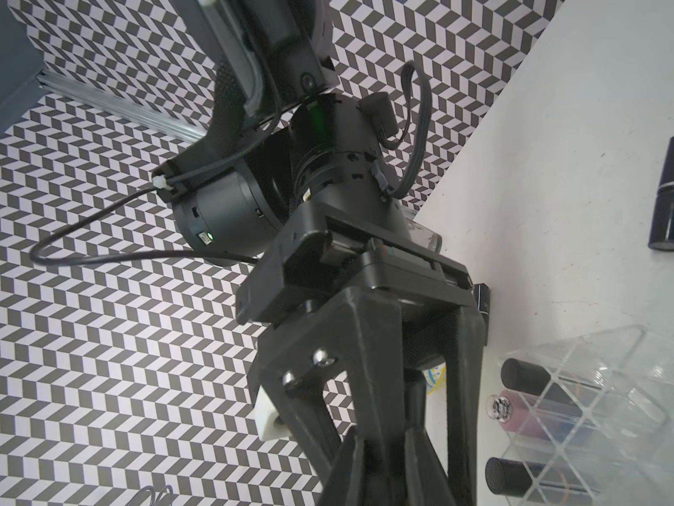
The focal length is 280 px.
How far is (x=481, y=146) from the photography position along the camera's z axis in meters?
0.454

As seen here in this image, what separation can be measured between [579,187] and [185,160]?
320mm

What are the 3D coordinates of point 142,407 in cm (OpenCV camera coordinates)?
(-34.0, 25.8, 53.7)

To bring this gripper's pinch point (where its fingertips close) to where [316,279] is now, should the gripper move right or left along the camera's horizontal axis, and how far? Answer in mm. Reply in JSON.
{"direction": "left", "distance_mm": 19}

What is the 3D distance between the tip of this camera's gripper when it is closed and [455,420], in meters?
0.033

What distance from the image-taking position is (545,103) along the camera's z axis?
32.3 centimetres

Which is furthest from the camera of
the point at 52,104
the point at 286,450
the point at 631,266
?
the point at 52,104

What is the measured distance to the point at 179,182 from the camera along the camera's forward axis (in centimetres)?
18.9

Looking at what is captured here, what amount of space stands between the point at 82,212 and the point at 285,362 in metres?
0.748

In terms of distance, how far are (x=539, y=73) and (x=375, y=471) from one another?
470 mm

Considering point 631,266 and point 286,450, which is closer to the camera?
point 631,266

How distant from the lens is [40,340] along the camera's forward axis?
0.549 m

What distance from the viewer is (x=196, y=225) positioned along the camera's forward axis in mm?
191

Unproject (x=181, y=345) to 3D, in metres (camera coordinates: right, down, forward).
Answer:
(-0.299, 0.174, 0.591)

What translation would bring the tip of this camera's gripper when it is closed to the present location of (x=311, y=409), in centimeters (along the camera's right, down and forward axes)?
(-2.2, -0.3, 1.1)

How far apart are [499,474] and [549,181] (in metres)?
0.267

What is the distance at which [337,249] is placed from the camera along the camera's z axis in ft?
0.294

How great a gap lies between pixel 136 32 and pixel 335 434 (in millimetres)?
789

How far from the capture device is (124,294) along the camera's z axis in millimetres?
609

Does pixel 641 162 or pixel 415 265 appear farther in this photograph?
pixel 641 162

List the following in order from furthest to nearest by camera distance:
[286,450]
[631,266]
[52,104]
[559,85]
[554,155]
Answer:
[52,104], [286,450], [559,85], [554,155], [631,266]

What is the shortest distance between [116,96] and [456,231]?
826 mm

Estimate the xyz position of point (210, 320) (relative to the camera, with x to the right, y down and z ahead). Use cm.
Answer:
(-25.6, 13.5, 62.0)

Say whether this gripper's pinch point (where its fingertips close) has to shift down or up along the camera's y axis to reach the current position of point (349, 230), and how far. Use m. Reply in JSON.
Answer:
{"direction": "up", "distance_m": 0.063}

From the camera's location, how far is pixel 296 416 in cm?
10.0

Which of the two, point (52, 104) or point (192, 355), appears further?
point (52, 104)

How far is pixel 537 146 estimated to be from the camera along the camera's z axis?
0.314m
